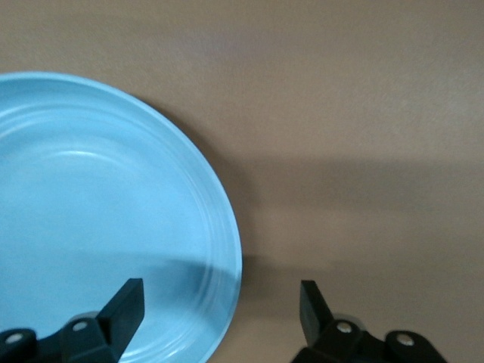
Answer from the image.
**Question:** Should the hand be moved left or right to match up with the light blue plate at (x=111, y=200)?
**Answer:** Left

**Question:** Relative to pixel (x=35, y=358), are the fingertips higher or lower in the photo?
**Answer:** Higher

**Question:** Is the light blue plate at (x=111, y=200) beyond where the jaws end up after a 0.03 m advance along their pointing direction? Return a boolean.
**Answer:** False

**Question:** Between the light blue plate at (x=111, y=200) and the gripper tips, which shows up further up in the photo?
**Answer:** The light blue plate at (x=111, y=200)

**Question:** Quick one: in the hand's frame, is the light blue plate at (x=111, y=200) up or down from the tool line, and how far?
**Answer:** 0.048 m up

